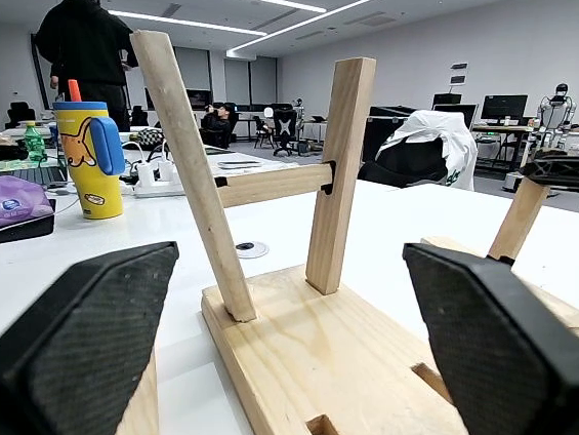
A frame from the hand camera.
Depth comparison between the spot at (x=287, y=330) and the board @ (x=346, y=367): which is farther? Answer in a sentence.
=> For the spot at (x=287, y=330) versus the board @ (x=346, y=367), the deeper object is the spot at (x=287, y=330).
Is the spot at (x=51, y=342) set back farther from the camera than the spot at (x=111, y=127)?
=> No.
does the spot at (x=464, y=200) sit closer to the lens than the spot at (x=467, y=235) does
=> No.
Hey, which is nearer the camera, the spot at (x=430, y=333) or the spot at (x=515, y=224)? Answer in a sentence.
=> Comparing how far the spot at (x=430, y=333) and the spot at (x=515, y=224) are from the camera, the nearer is the spot at (x=430, y=333).
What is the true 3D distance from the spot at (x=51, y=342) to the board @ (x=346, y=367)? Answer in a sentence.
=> The distance of the spot at (x=51, y=342) from the board @ (x=346, y=367) is about 19.3 centimeters.
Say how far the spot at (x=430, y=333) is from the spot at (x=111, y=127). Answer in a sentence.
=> The spot at (x=111, y=127) lies at a distance from the spot at (x=430, y=333) of about 61.0 centimeters.
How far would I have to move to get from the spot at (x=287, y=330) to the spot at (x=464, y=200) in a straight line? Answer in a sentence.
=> The distance of the spot at (x=287, y=330) from the spot at (x=464, y=200) is about 63.1 centimeters.
